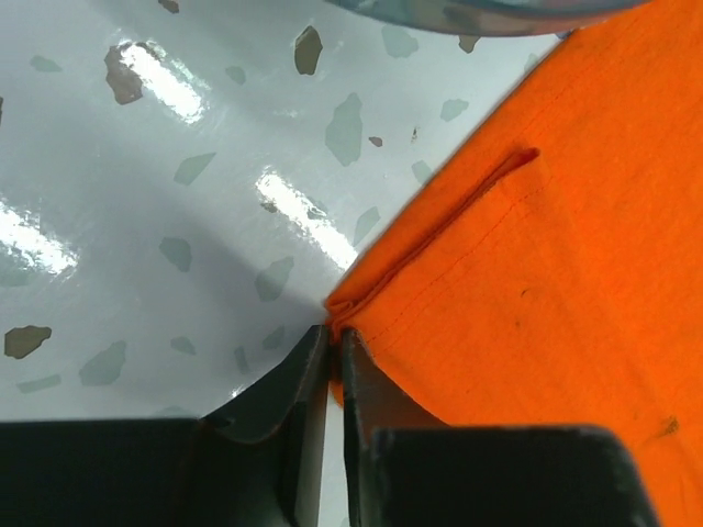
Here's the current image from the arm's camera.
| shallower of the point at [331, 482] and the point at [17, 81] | The point at [17, 81]. |
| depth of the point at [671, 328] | 22cm. |
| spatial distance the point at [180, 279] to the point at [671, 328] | 24cm. |
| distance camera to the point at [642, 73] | 17cm. |
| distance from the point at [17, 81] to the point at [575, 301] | 21cm. |
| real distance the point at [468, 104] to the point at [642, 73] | 8cm. |
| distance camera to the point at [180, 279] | 13cm. |
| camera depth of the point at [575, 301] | 19cm. |
